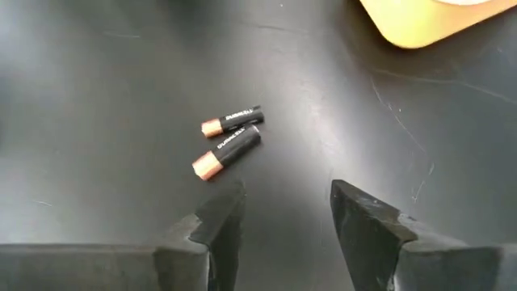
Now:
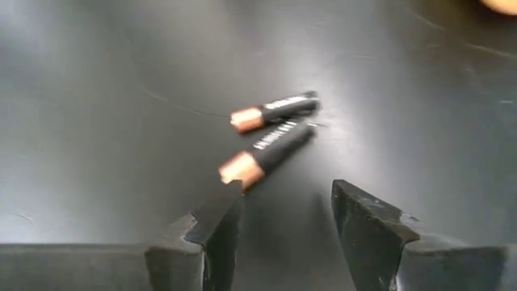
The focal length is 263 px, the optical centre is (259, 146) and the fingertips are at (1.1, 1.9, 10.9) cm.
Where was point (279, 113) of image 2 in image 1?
[235, 122]
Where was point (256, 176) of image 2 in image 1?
[218, 169]
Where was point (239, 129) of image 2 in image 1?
[207, 135]
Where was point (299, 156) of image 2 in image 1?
[251, 154]
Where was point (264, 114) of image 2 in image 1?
[224, 123]
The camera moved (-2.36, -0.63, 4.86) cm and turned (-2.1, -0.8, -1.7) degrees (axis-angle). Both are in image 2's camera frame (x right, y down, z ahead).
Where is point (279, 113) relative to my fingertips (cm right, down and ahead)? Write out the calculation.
Same point in image 1: (235, 122)
Lens distortion: small
Corrected for the turn = (235, 122) rotated by (2.1, 0.8, 1.7) degrees = (239, 112)
Shift in x = 239 - 279 = -40 px
Pixels from centre = 239 - 259 = -20 px
Depth = (focal length * move right - pixels from centre * move ahead) / shift = (263 * (-2.36) - (-20) * 4.86) / (-40) = (-620.68 - (-97.2)) / (-40) = -523.48 / (-40) = 13.1 cm
Right of the camera = (x - centre x) * depth / focal length = (279 - 259) * 13.1 / 263 = 1.0 cm
Down from the camera = (y - centre y) * depth / focal length = (113 - 146) * 13.1 / 263 = -1.6 cm
Offset = (right, down, depth) - fingertips = (1.0, -1.6, 13.1) - (1.1, 1.9, 10.9) = (-0.1, -3.5, 2.2) cm
Would the fingertips close on that exact spot? no
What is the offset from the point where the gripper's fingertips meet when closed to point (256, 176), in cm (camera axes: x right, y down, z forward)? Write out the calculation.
Same point in image 1: (218, 169)
Lens distortion: small
Corrected for the turn = (218, 169) rotated by (2.1, 0.8, 1.7) degrees = (221, 158)
Shift in x = 221 - 256 = -35 px
Pixels from centre = 221 - 259 = -38 px
Depth = (focal length * move right - pixels from centre * move ahead) / shift = (263 * (-2.36) - (-38) * 4.86) / (-35) = (-620.68 - (-184.68)) / (-35) = -436 / (-35) = 12.5 cm
Right of the camera = (x - centre x) * depth / focal length = (256 - 259) * 12.5 / 263 = -0.1 cm
Down from the camera = (y - centre y) * depth / focal length = (176 - 146) * 12.5 / 263 = 1.4 cm
Offset = (right, down, depth) - fingertips = (-0.1, 1.4, 12.5) - (1.1, 1.9, 10.9) = (-1.2, -0.5, 1.6) cm
Would the fingertips close on that exact spot? no
